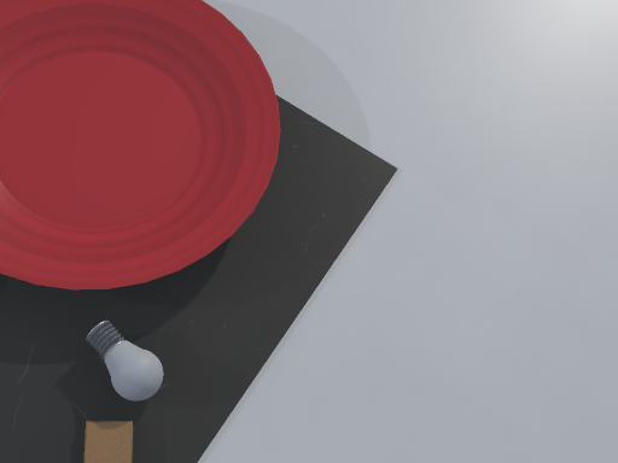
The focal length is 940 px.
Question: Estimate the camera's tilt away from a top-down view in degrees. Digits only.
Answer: 27

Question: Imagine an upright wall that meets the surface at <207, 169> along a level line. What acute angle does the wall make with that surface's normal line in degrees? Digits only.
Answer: 23

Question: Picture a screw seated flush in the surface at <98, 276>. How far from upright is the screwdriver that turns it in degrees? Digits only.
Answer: 30

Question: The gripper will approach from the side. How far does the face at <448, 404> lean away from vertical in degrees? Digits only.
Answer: 90

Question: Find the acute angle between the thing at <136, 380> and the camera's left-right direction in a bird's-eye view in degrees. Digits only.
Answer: 46

